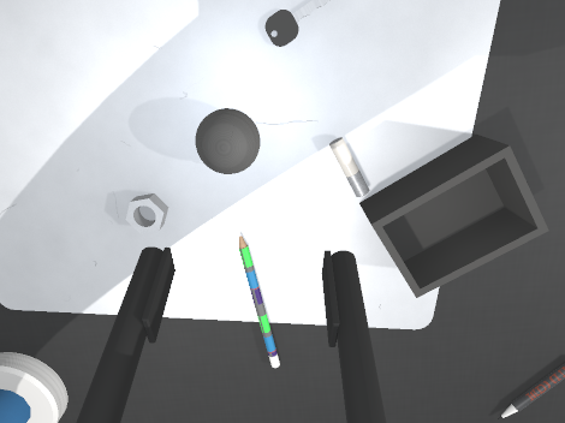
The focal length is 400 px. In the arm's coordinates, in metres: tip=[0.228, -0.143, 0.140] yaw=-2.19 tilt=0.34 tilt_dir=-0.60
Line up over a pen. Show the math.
Pen: pixel (259, 302)
Spot straight below the gripper: (266, 159)
Error right in the picture: about -0.004 m
Error up in the picture: about -0.116 m
Picture right, in the arm's axes = (cos(yaw), sin(yaw)) = (cos(-2.19), sin(-2.19)) = (-0.580, -0.814)
Picture up, in the arm's axes = (-sin(yaw), cos(yaw)) = (0.814, -0.580)
Move = error right * picture right + error up * picture up = -0.004 * (-0.580, -0.814) + (-0.116) * (0.814, -0.580) = (-0.092, 0.071) m
New position = tip + move = (0.228, -0.143) + (-0.092, 0.071) = (0.136, -0.072) m
Length of the move = sqrt((-0.092)^2 + 0.071^2) = 0.116 m
Lined up before the move (within 0.02 m)? 0.116 >= 0.02, so no
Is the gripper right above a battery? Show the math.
Battery: pixel (349, 167)
Spot straight below the gripper: (266, 159)
Error right in the picture: about 0.058 m
Error up in the picture: about -0.003 m
Picture right, in the arm's axes = (cos(yaw), sin(yaw)) = (cos(-2.19), sin(-2.19)) = (-0.580, -0.814)
Picture up, in the arm's axes = (-sin(yaw), cos(yaw)) = (0.814, -0.580)
Move = error right * picture right + error up * picture up = 0.058 * (-0.580, -0.814) + (-0.003) * (0.814, -0.580) = (-0.036, -0.045) m
New position = tip + move = (0.228, -0.143) + (-0.036, -0.045) = (0.192, -0.188) m
Length of the move = sqrt((-0.036)^2 + (-0.045)^2) = 0.058 m
Lined up (within 0.02 m)? 0.058 >= 0.02, so no
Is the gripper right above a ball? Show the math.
Ball: pixel (227, 141)
Spot straight below the gripper: (266, 159)
Error right in the picture: about -0.022 m
Error up in the picture: about 0.020 m
Picture right, in the arm's axes = (cos(yaw), sin(yaw)) = (cos(-2.19), sin(-2.19)) = (-0.580, -0.814)
Picture up, in the arm's axes = (-sin(yaw), cos(yaw)) = (0.814, -0.580)
Move = error right * picture right + error up * picture up = -0.022 * (-0.580, -0.814) + 0.020 * (0.814, -0.580) = (0.029, 0.006) m
New position = tip + move = (0.228, -0.143) + (0.029, 0.006) = (0.257, -0.137) m
Length of the move = sqrt(0.029^2 + 0.006^2) = 0.030 m
Lined up (within 0.02 m)? 0.030 >= 0.02, so no
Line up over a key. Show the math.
Key: pixel (290, 19)
Spot straight below the gripper: (266, 159)
Error right in the picture: about 0.015 m
Error up in the picture: about 0.091 m
Picture right, in the arm's axes = (cos(yaw), sin(yaw)) = (cos(-2.19), sin(-2.19)) = (-0.580, -0.814)
Picture up, in the arm's axes = (-sin(yaw), cos(yaw)) = (0.814, -0.580)
Move = error right * picture right + error up * picture up = 0.015 * (-0.580, -0.814) + 0.091 * (0.814, -0.580) = (0.065, -0.065) m
New position = tip + move = (0.228, -0.143) + (0.065, -0.065) = (0.293, -0.208) m
Length of the move = sqrt(0.065^2 + (-0.065)^2) = 0.092 m
Lined up before the move (within 0.02 m)? 0.092 >= 0.02, so no
